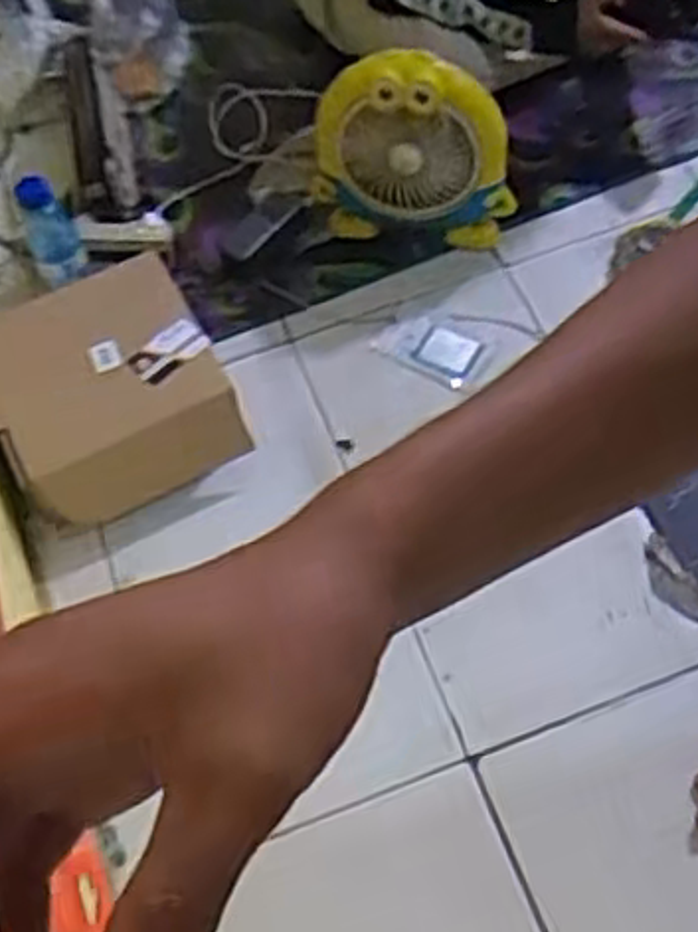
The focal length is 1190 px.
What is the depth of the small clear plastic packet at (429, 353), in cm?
152.9
